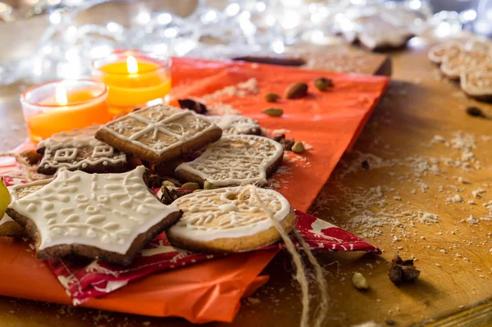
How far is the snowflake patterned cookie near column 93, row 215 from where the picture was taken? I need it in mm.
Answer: 390 mm
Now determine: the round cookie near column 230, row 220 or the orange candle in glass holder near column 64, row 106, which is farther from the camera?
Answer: the orange candle in glass holder
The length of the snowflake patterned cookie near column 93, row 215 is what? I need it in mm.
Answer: 82 mm
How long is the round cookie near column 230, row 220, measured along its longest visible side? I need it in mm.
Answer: 62 mm
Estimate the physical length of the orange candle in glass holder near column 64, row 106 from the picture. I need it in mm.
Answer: 55 mm
